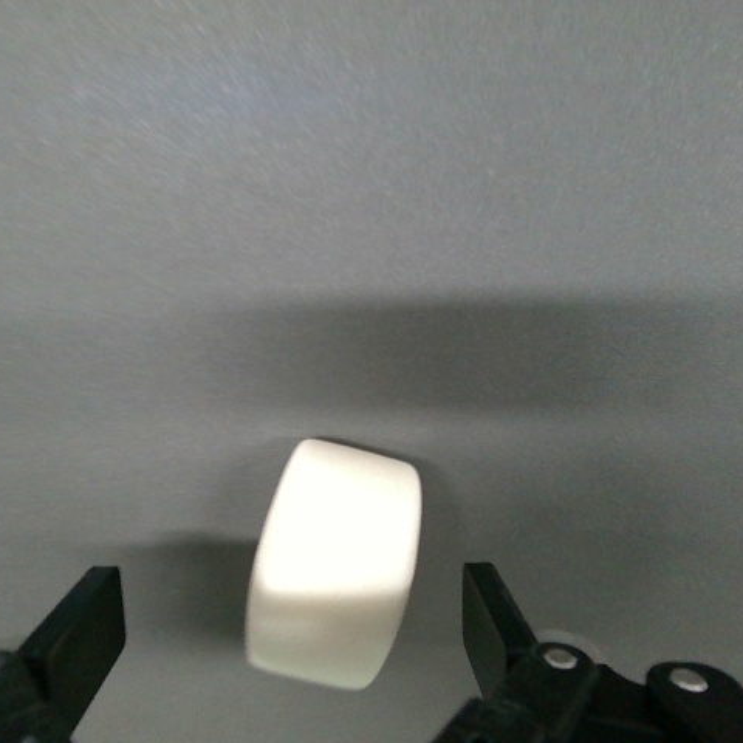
What's the physical length of the small white bun, in centimetres? Answer in a sentence. It's about 5.9 cm long.
Is the breadth of the small white bun smaller than 8.6 cm? Answer yes or no. yes
